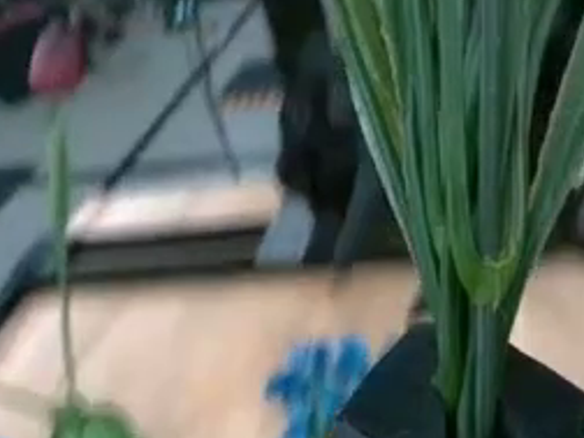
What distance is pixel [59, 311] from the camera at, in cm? 81.0 centimeters.
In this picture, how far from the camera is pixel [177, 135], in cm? 324.9 centimeters.
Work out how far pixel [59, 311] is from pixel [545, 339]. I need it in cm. 50.0 centimeters.
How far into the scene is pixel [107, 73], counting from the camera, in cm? 413.8 centimeters.
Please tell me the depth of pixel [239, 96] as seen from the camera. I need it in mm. 3411 millimeters.
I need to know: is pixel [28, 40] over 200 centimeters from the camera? Yes.
